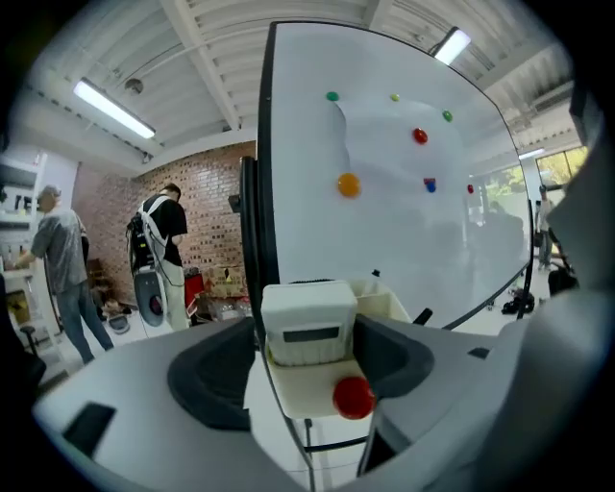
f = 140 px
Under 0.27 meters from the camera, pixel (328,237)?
Yes.
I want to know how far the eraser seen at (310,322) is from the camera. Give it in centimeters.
About 7.1 centimeters.
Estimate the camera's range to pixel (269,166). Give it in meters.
About 0.171 meters.
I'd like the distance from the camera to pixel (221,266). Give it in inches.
About 74.3 inches.
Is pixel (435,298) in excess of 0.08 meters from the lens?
Yes.
